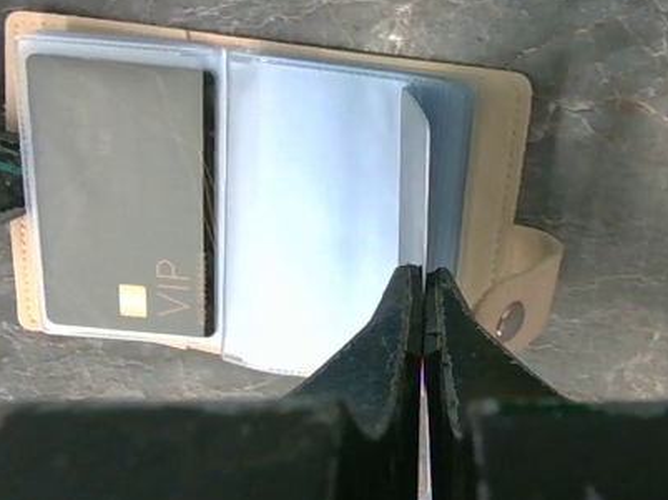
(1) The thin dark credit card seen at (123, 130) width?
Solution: around 5.4 cm
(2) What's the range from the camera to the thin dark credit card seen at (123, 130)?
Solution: around 19.0 cm
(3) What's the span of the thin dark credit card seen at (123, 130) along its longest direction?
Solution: around 8.5 cm
